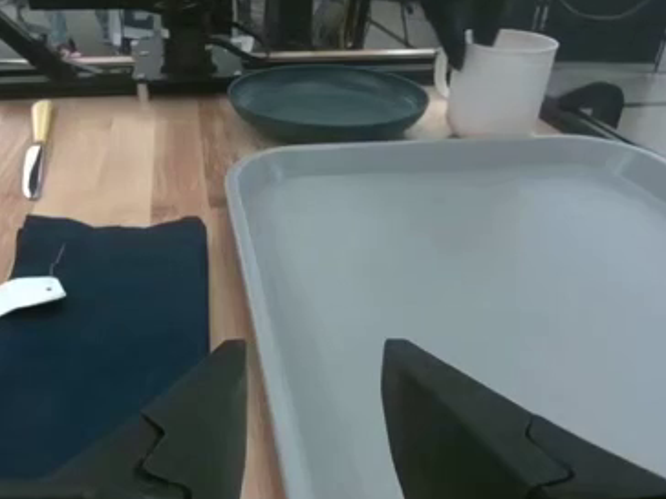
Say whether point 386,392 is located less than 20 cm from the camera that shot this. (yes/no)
Yes

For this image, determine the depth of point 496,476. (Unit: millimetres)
67

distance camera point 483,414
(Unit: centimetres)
7.8

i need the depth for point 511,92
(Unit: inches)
22.3

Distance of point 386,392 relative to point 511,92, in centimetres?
51.5

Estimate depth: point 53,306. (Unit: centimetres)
31.3

